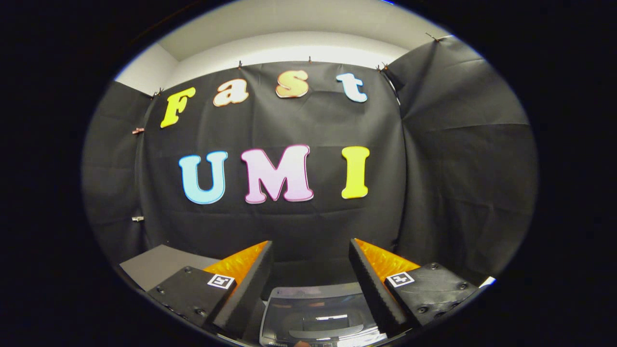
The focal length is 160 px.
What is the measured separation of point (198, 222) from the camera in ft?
2.036

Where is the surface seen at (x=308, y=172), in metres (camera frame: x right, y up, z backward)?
(-0.021, 0.015, -0.691)

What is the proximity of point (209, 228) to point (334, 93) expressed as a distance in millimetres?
1062

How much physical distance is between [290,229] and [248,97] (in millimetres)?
818

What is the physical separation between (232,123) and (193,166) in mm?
333

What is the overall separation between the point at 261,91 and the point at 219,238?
0.929 metres

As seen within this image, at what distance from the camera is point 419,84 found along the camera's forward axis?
1.674 feet

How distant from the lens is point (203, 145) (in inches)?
25.66

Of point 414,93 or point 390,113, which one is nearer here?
point 414,93

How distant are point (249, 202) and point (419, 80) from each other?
43.98 inches

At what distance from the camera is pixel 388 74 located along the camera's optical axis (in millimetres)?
708

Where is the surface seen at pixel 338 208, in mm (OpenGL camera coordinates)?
(118, -172, -692)

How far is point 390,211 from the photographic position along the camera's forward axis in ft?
2.314

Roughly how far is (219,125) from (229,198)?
1.453ft

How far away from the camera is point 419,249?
0.558 m

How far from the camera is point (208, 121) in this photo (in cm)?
66.5

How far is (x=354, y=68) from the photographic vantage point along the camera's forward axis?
0.757m

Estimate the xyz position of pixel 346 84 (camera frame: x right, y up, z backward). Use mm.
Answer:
(194, 609, -739)

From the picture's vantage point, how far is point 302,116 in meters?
0.711
